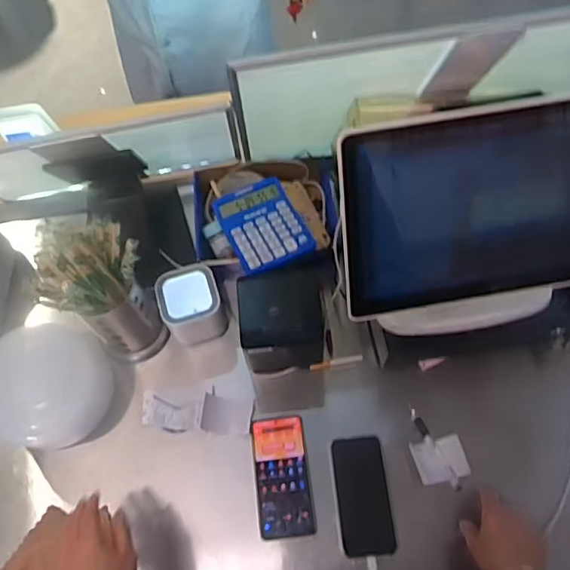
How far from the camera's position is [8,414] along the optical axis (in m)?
0.728

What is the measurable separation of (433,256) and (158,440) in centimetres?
53.0

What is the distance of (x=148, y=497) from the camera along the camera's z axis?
87.0 centimetres

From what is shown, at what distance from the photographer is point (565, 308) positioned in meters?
0.784

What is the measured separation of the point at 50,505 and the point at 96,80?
1.745m

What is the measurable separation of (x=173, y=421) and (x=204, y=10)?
36.63 inches

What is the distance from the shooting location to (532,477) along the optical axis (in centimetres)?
90.3

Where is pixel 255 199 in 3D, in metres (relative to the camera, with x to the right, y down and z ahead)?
(-0.047, -0.138, 0.862)

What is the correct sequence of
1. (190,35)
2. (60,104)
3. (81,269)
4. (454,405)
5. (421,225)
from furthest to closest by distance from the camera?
(60,104) → (190,35) → (454,405) → (81,269) → (421,225)

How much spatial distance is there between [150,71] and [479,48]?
945mm

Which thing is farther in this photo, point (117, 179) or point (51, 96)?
point (51, 96)

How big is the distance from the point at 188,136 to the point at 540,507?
33.76 inches

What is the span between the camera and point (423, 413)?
101.3 centimetres

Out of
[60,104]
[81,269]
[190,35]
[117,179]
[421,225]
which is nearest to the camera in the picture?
[421,225]

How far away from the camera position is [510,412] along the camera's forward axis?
0.932 meters

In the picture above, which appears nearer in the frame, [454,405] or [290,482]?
[290,482]

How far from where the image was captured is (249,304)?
778mm

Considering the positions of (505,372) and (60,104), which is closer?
(505,372)

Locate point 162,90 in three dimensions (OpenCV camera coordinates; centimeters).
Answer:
(-31.3, -49.6, 136.2)

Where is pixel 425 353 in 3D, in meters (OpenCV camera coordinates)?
(0.265, 0.129, 1.005)

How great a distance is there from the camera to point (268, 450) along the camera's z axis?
774mm

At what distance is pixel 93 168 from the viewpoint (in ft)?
2.720

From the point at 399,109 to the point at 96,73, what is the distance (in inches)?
66.14
